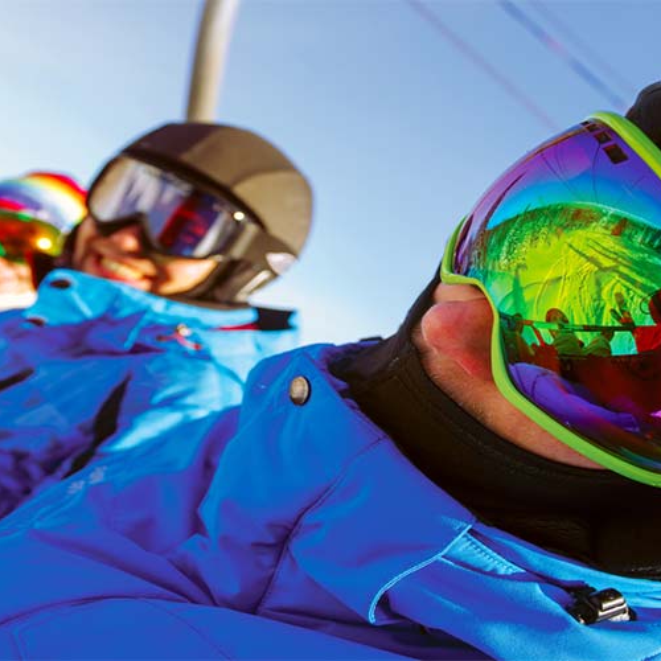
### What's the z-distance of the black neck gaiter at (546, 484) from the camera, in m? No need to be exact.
0.39 metres.

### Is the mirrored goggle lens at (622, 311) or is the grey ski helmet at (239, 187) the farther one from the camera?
The grey ski helmet.

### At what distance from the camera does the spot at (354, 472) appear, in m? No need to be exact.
0.39 metres.

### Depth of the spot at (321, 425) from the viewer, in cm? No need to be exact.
41 centimetres.

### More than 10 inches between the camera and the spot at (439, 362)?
Yep.

